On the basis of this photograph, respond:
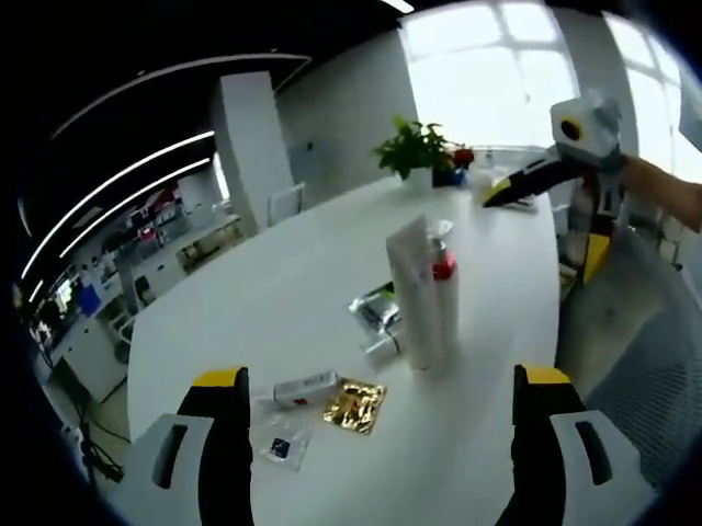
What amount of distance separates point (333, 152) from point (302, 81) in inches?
48.27

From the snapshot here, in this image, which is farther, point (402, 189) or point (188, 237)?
point (188, 237)

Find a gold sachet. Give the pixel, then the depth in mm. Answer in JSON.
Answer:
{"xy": [353, 404], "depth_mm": 235}

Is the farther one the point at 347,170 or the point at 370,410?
the point at 347,170

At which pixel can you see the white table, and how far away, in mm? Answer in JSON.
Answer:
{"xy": [285, 307], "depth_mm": 441}

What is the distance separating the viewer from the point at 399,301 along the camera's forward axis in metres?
0.185

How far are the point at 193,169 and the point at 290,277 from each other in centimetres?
509.6

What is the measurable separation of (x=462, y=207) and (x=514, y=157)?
147.2 centimetres

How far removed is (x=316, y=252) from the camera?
0.652m

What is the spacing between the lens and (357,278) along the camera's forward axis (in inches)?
18.97

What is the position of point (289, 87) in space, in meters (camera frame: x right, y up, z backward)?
(-1.214, 2.605, -2.378)

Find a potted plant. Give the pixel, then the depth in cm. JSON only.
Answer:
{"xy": [415, 153], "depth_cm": 90.5}

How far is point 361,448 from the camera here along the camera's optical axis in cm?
18.7

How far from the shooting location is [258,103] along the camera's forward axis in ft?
6.255

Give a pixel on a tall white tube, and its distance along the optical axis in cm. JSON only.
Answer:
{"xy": [414, 293], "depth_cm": 17.9}

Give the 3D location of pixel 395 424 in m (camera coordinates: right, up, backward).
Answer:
(0.023, -0.165, -0.207)

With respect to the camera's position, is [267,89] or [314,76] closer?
[267,89]

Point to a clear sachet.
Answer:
[282, 447]

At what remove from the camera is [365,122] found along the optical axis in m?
2.227

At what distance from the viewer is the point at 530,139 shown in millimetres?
1500

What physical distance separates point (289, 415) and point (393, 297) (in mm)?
253

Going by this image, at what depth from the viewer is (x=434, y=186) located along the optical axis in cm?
110.8

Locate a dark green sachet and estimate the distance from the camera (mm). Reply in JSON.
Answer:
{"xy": [376, 311], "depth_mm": 373}
